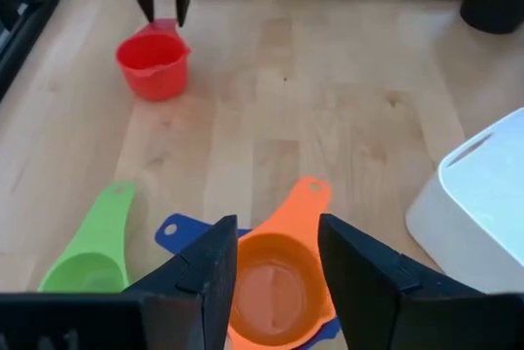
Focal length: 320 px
The navy cup at (173, 234) is the target. How far do I shift sideways and vertically to align in cm?
=> 8.3 centimetres to the left and 9.0 centimetres down.
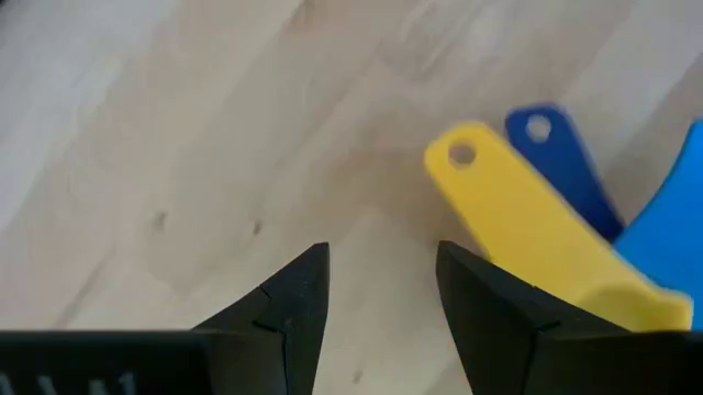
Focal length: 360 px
The blue handle at (566, 165) is the target. How far do I shift sideways and vertically to align in cm?
=> 7.8 centimetres to the right and 1.9 centimetres up.
